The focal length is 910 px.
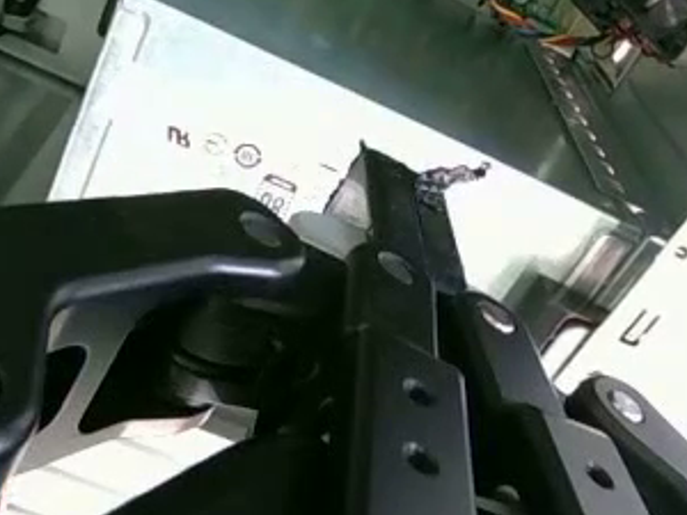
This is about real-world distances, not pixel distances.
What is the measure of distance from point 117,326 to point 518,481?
46 mm

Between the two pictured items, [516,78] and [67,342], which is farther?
[516,78]

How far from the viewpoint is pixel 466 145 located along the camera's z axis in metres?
0.22

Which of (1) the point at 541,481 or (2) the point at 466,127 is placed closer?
(1) the point at 541,481

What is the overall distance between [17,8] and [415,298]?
11.38 inches

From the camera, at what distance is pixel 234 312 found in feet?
0.35

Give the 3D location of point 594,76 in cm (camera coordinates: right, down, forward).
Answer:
(9.1, -6.6, 33.2)

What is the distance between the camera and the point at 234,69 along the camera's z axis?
209 millimetres

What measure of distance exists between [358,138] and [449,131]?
23 mm

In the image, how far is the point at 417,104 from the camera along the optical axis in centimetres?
22.8

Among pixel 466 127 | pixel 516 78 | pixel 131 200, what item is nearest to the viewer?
pixel 131 200

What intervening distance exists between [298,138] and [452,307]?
0.10 metres

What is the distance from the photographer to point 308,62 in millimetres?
214

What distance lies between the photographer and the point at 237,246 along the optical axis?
108mm

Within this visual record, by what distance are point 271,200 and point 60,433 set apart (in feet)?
0.45

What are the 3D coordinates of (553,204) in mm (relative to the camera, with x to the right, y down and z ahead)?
(52, -13, 226)

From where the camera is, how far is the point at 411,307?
0.11 meters

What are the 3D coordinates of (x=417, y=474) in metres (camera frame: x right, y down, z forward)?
(0.007, 0.019, 0.081)

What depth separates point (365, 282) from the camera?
11.4 centimetres

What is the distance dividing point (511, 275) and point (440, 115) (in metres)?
0.04

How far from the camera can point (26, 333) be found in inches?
3.15

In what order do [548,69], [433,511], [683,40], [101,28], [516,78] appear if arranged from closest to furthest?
[433,511], [683,40], [516,78], [548,69], [101,28]

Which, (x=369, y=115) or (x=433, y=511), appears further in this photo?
(x=369, y=115)
